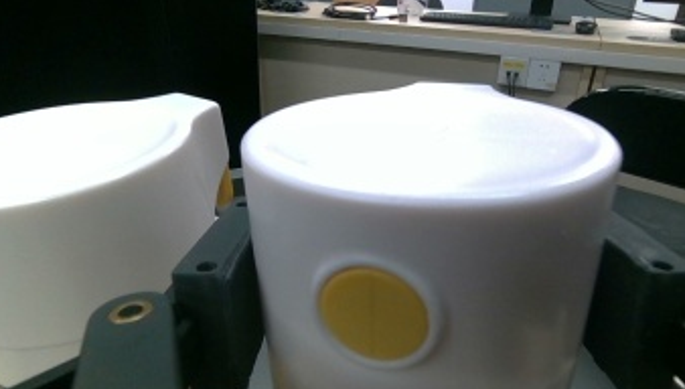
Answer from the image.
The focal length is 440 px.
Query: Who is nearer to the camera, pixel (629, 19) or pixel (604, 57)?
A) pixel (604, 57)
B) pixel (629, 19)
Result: A) pixel (604, 57)
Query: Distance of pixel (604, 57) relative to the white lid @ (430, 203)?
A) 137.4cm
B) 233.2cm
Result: A) 137.4cm
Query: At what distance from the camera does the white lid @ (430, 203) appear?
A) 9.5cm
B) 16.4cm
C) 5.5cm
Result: C) 5.5cm
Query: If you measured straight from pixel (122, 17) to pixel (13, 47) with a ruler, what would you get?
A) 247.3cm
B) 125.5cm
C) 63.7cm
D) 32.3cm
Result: D) 32.3cm
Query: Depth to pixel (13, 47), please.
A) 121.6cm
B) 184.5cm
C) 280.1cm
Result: A) 121.6cm
